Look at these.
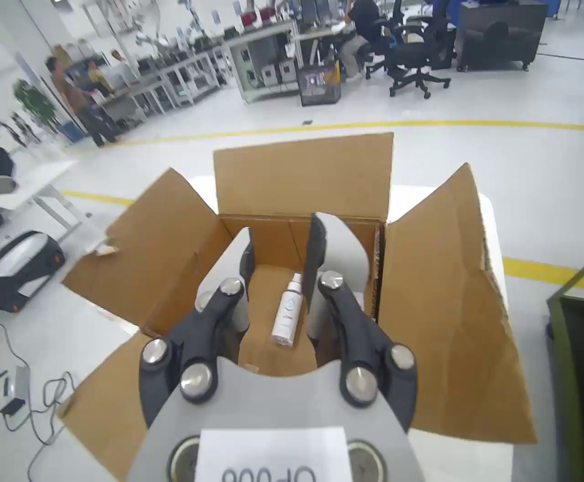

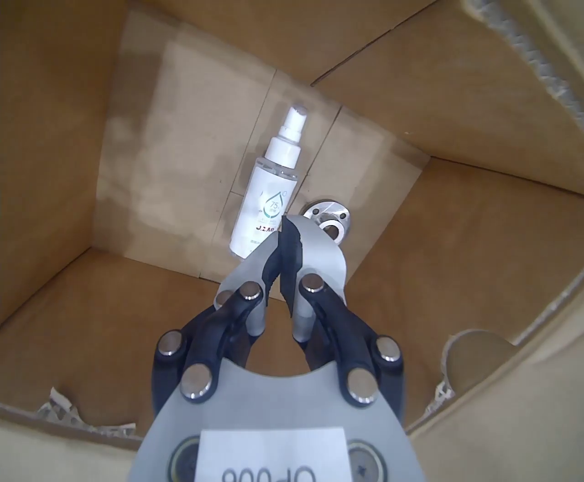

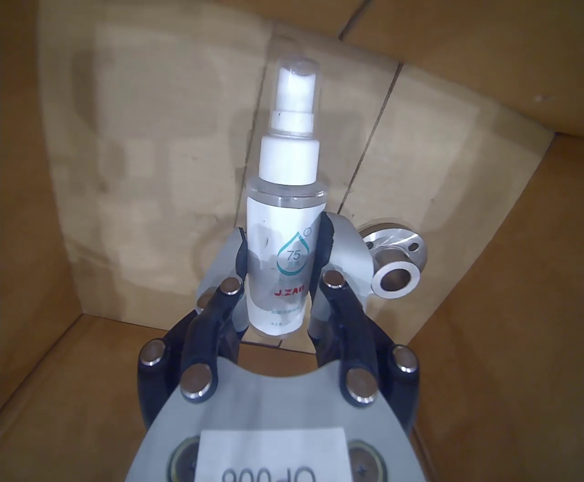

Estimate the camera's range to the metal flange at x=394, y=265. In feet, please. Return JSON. {"result_ft": 0.4}
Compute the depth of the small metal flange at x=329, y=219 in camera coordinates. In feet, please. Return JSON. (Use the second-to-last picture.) {"result_ft": 0.7}
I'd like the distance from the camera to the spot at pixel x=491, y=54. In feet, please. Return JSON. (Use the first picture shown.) {"result_ft": 6.8}
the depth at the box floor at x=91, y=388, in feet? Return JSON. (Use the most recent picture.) {"result_ft": 0.5}
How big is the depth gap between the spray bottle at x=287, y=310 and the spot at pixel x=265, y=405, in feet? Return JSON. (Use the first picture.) {"result_ft": 1.1}
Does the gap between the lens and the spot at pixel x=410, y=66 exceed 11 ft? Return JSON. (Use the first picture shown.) {"result": false}
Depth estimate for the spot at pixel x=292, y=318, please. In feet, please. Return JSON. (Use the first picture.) {"result_ft": 1.2}
